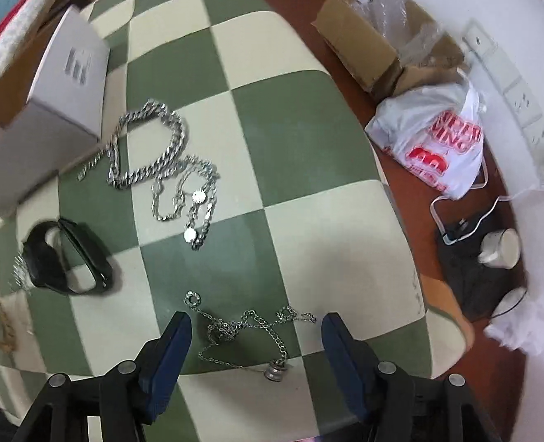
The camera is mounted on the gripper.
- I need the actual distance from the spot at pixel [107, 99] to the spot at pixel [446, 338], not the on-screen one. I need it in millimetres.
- 314 millimetres
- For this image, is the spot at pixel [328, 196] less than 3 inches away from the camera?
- No
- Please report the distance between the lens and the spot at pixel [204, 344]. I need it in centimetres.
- 12.1 centimetres
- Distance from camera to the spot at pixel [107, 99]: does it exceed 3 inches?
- Yes
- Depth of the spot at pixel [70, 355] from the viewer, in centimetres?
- 12.7 centimetres
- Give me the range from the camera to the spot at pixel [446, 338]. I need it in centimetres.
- 13.9 centimetres
